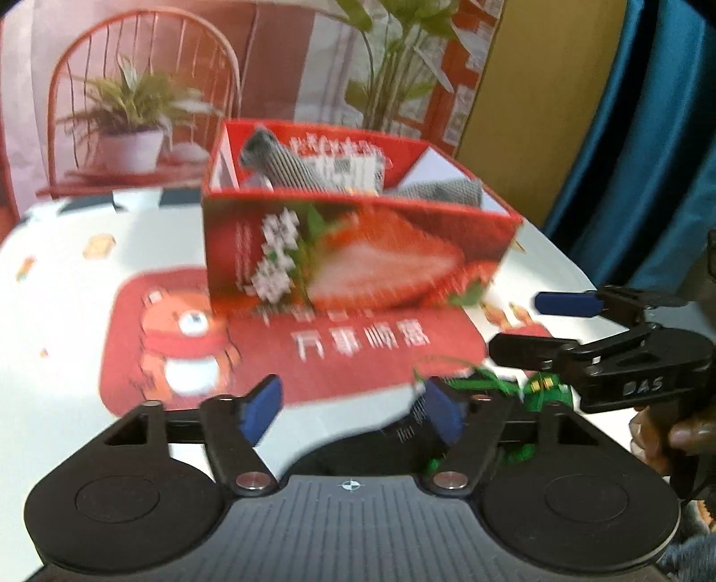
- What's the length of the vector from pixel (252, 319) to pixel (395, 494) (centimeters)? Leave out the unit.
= 25.6
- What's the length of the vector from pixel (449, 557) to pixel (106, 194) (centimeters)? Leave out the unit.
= 58.7
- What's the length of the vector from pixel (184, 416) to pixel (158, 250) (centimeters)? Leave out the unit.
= 31.6
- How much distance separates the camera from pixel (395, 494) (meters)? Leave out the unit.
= 0.055
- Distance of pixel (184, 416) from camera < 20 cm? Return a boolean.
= true
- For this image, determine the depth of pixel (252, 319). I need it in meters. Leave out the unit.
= 0.292
